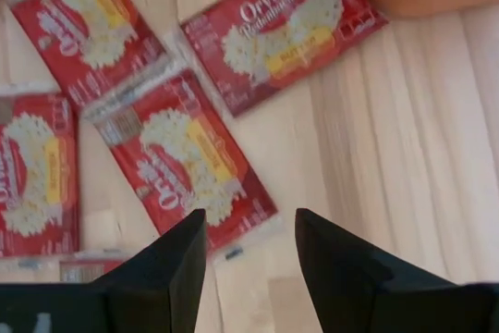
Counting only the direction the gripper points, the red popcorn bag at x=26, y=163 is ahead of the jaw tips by 0.172 meters.
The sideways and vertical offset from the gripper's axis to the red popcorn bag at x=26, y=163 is 0.203 meters to the left and 0.040 meters down.
